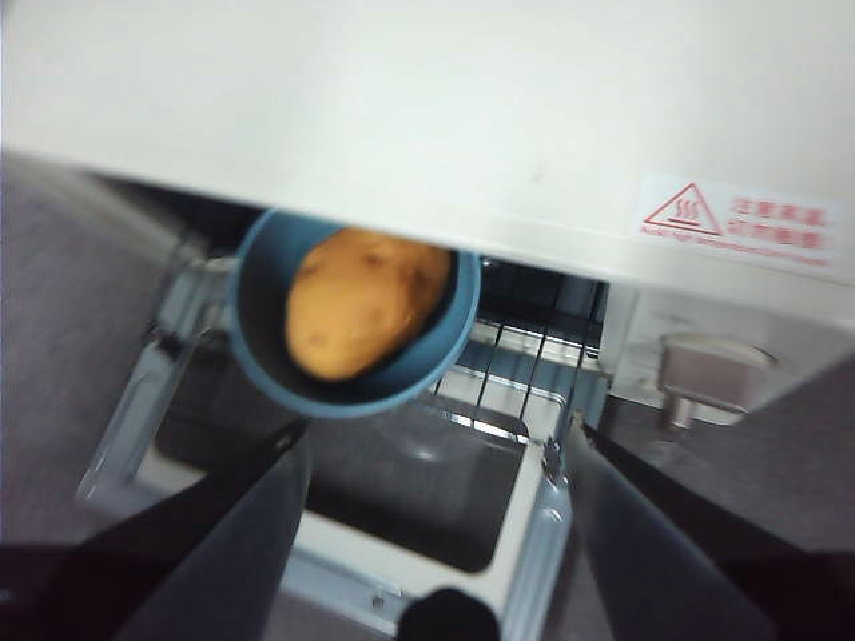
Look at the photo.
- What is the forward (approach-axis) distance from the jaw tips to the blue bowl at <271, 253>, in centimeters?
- The blue bowl at <271, 253> is 17.1 centimeters ahead.
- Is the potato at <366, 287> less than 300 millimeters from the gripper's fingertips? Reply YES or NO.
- YES
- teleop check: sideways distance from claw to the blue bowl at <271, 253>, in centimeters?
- Roughly 8.1 centimeters left.
